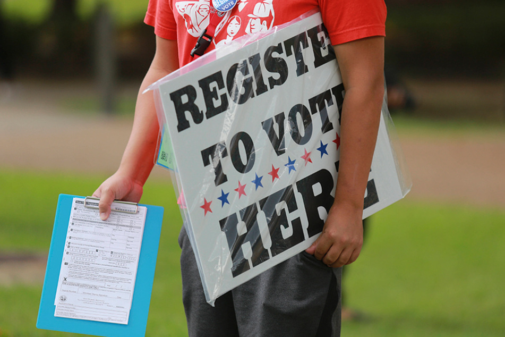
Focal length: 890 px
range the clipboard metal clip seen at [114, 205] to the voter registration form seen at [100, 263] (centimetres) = 13
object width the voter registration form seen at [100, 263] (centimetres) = 16
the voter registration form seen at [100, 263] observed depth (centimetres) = 190
